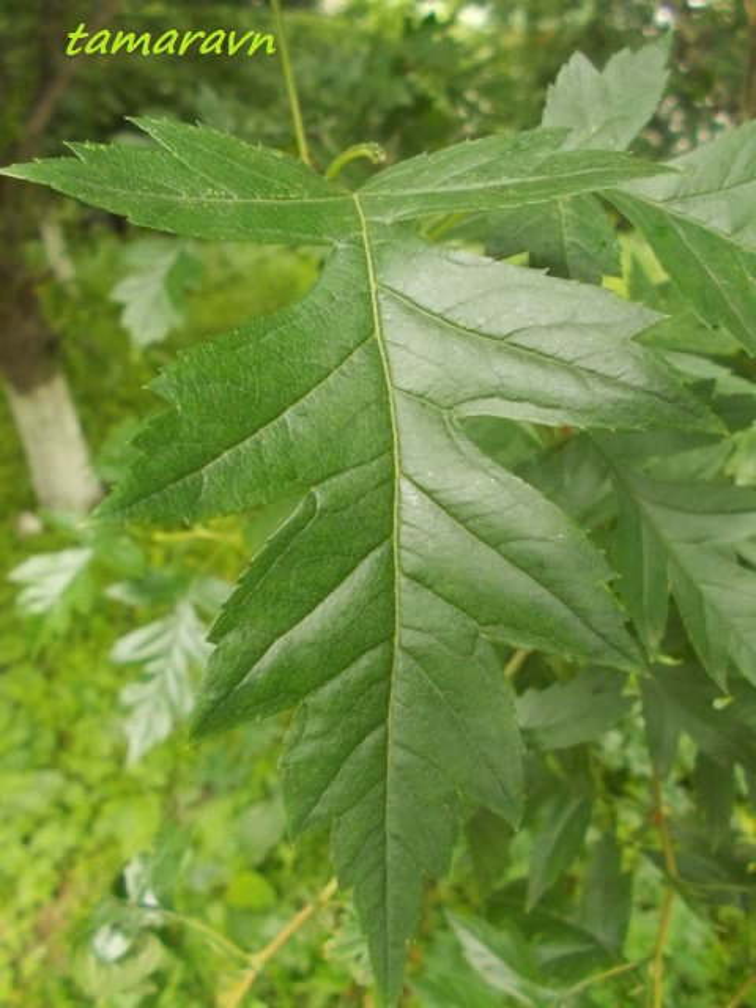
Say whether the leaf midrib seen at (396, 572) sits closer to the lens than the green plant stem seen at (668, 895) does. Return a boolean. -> True
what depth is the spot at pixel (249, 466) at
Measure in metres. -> ~0.204 m
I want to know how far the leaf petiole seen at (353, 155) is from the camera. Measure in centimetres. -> ~25.5 cm
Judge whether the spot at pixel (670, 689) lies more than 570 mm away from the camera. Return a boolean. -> False
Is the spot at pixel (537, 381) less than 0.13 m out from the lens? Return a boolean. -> False
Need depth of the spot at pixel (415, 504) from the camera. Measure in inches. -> ~8.1 in
